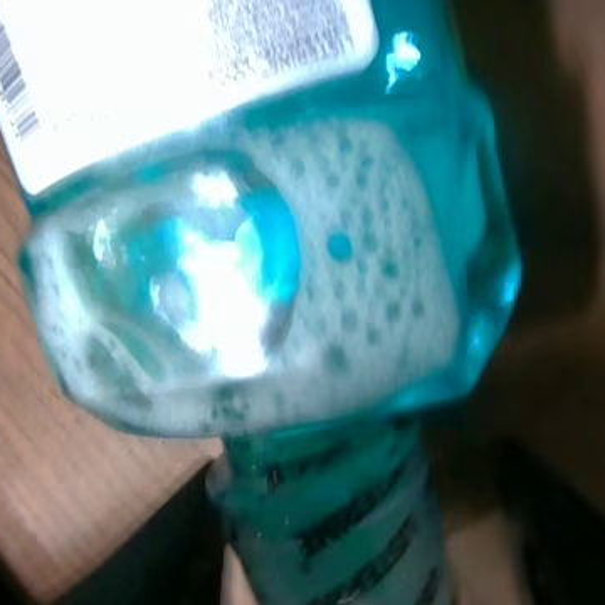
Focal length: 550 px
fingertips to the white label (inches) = 2.9
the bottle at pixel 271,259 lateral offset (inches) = left: 0.3
